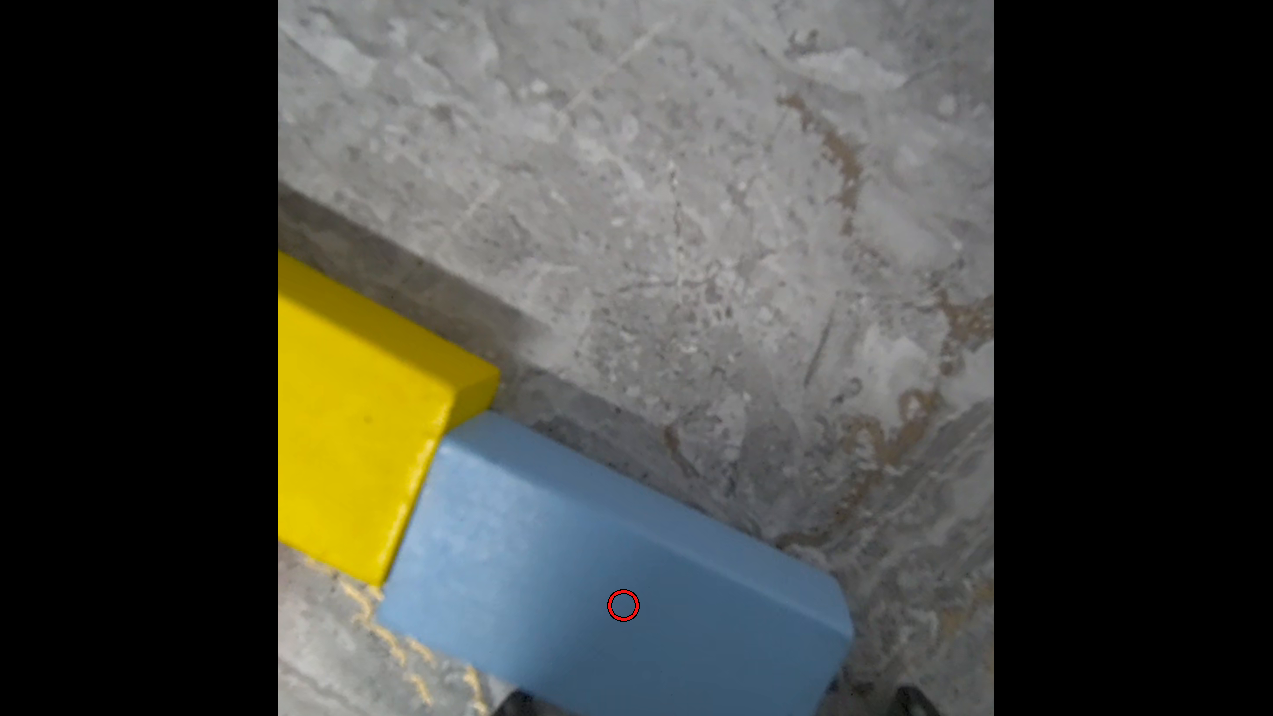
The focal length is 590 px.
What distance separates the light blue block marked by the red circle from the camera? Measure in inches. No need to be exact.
3 in

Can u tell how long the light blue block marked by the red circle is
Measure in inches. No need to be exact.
2 in

